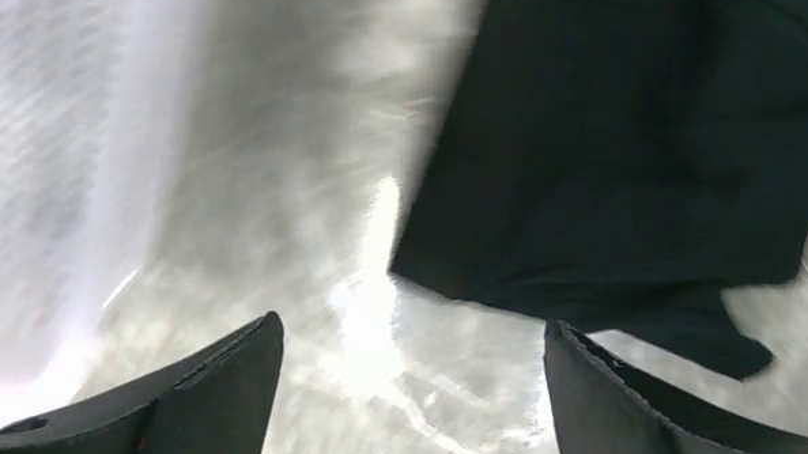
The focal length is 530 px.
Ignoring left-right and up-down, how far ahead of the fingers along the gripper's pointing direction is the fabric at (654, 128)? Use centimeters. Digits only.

13.1

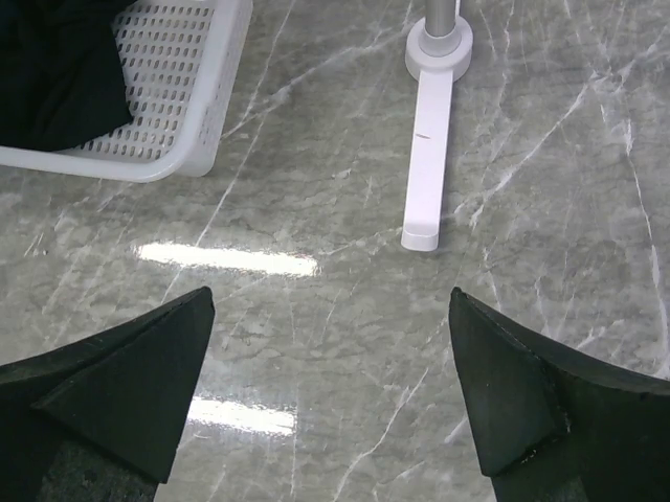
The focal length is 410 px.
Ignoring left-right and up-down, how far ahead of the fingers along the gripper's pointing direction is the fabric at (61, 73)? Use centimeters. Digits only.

31.8

